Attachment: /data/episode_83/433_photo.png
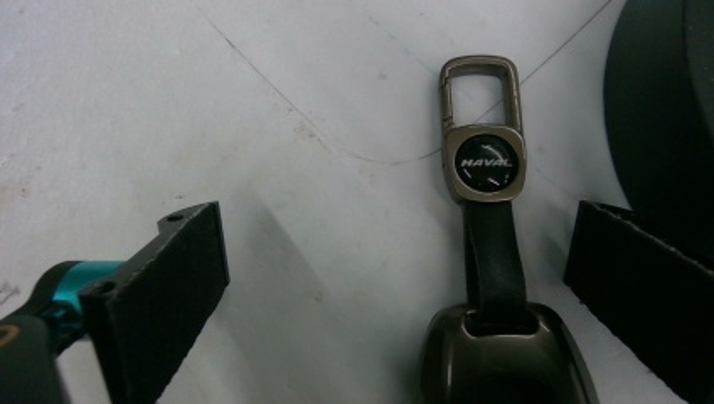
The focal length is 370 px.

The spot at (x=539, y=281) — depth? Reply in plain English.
The distance between the lens and the spot at (x=539, y=281) is 96 millimeters.
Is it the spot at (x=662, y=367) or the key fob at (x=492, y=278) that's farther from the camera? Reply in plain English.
Measured from the camera, the farther of the spot at (x=662, y=367) and the key fob at (x=492, y=278) is the key fob at (x=492, y=278).
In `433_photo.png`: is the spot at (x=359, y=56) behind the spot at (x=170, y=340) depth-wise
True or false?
true
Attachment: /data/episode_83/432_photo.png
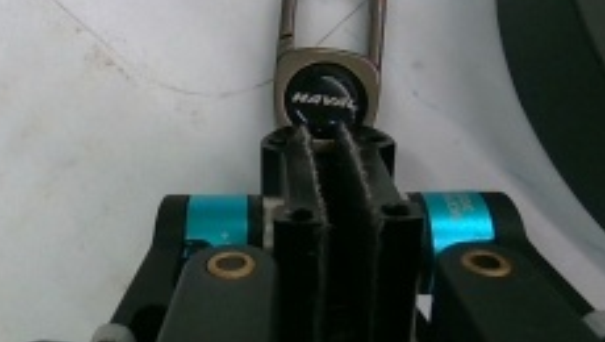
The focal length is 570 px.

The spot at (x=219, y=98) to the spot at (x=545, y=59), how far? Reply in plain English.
The straight-line distance between the spot at (x=219, y=98) and the spot at (x=545, y=59) is 62 millimeters.
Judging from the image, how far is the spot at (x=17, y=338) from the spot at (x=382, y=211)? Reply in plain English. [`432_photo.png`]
Taking depth into account, the spot at (x=17, y=338) and the spot at (x=382, y=211) are 77 millimeters apart.
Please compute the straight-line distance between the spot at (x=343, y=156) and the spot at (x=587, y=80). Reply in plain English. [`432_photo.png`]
The distance from the spot at (x=343, y=156) to the spot at (x=587, y=80) is 42 millimeters.
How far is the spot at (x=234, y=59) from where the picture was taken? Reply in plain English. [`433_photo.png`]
Relative to the camera, the spot at (x=234, y=59) sits at a depth of 114 millimeters.
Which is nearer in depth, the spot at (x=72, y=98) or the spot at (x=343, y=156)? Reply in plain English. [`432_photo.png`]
Looking at the spot at (x=72, y=98) and the spot at (x=343, y=156), the camera sits closer to the spot at (x=343, y=156).
